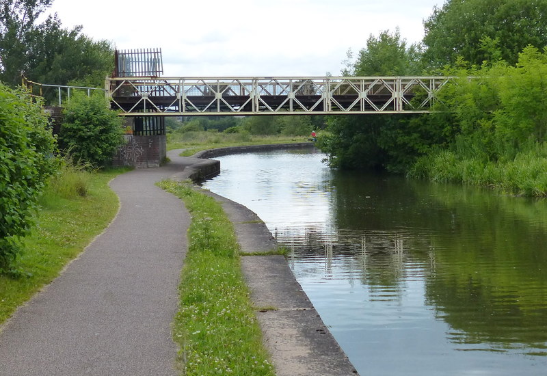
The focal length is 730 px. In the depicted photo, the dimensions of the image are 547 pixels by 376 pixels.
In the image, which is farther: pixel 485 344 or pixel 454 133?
pixel 454 133

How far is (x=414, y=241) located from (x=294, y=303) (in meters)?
6.90

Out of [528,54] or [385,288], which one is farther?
[528,54]

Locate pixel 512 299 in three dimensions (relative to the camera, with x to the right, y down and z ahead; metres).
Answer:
(3.15, 1.48, 9.68)

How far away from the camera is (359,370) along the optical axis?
725cm

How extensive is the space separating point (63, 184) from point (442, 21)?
33.5 m

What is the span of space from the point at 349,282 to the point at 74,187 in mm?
8751

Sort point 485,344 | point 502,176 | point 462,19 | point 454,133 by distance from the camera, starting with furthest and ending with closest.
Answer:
point 462,19
point 454,133
point 502,176
point 485,344

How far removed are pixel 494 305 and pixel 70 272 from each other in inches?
214

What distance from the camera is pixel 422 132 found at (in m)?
34.5

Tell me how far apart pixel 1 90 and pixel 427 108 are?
2826 cm

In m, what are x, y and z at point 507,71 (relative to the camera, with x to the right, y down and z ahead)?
(9.54, -4.76, 29.95)

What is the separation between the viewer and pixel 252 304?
7996mm

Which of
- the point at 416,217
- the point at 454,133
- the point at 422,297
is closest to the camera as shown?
the point at 422,297

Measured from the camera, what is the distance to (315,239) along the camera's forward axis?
49.5ft

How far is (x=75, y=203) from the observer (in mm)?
16234

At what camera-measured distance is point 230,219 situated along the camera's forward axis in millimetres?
15492

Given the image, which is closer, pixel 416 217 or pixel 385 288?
pixel 385 288

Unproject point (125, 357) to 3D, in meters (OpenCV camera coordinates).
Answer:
(-1.19, 1.36, 5.89)

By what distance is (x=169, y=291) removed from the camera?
8242 millimetres

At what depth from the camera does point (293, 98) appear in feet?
111

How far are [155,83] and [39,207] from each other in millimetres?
24897

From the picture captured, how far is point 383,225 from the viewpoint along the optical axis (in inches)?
664
